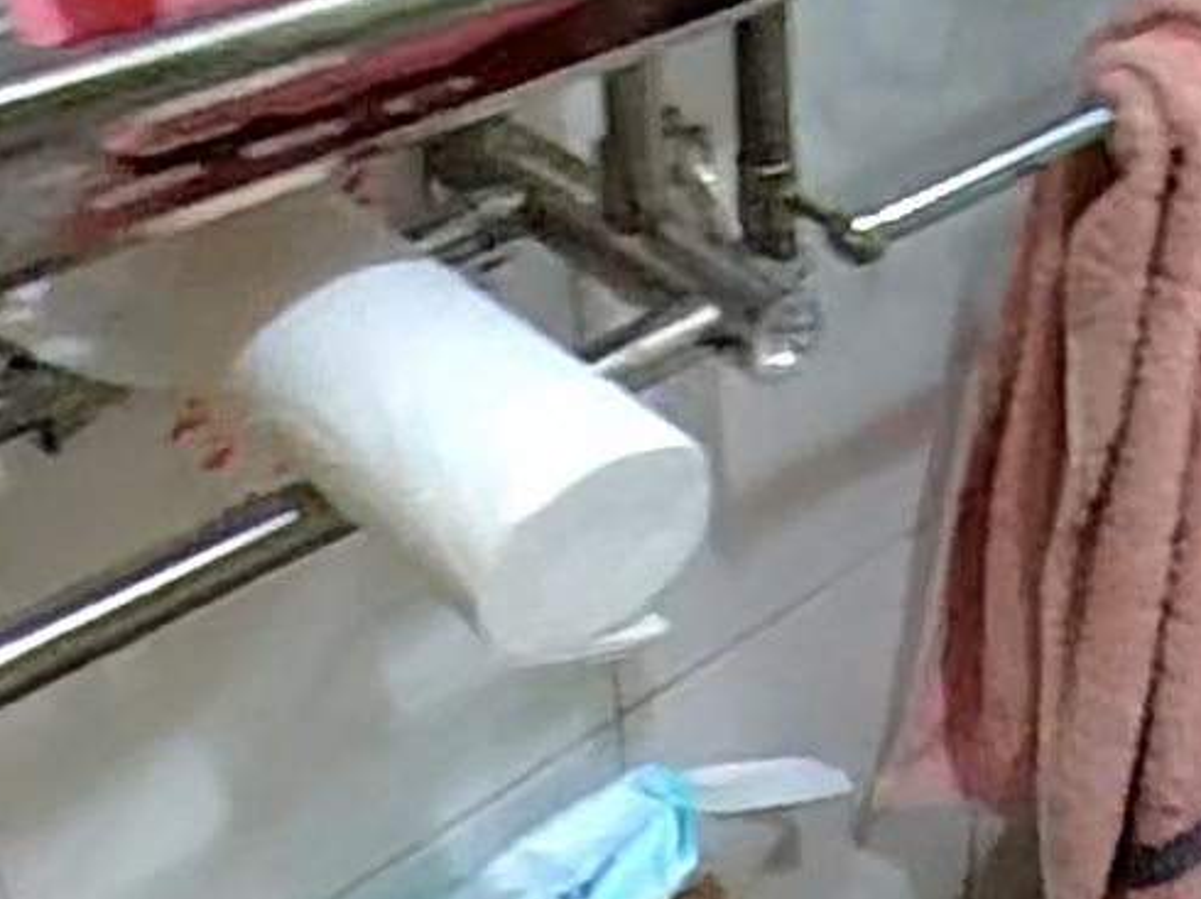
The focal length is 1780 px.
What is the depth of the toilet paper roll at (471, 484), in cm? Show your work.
Edges: (289, 306), (644, 621)
True size ≈ 8.7 cm
Apparent size = √((644 - 289)² + (621 - 306)²) = 475 px
Depth = focal length · true size / apparent size = 1780 · 8.7 / 475 = 32.6 cm
